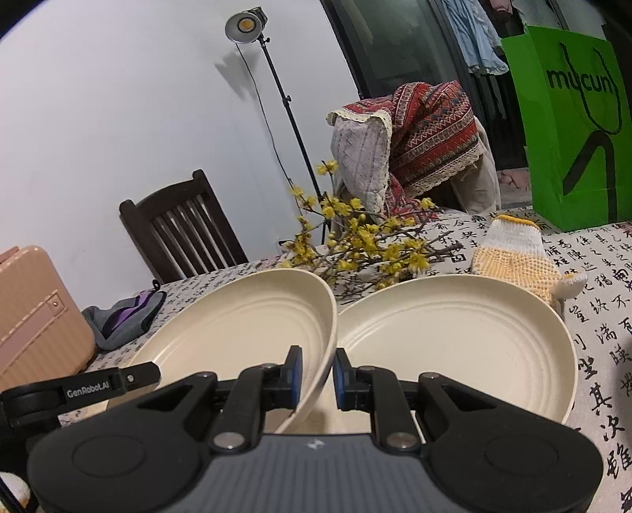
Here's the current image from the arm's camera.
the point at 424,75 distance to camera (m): 1.36
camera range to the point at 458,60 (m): 1.21
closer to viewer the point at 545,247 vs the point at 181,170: point at 545,247
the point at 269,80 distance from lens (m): 1.32
